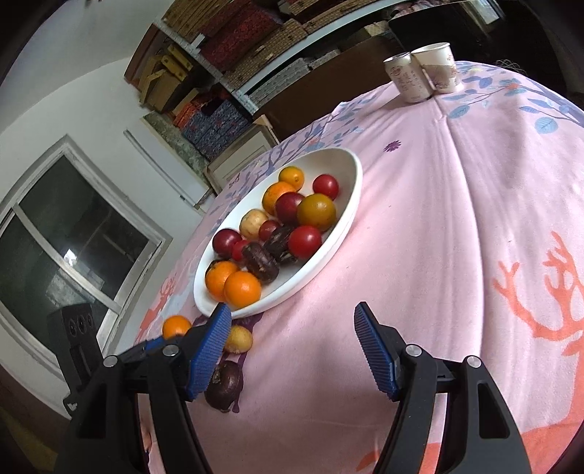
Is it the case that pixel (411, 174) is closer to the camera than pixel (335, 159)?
Yes
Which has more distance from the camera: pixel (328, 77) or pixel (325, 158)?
Pixel (328, 77)
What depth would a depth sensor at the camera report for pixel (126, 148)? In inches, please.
44.1 in
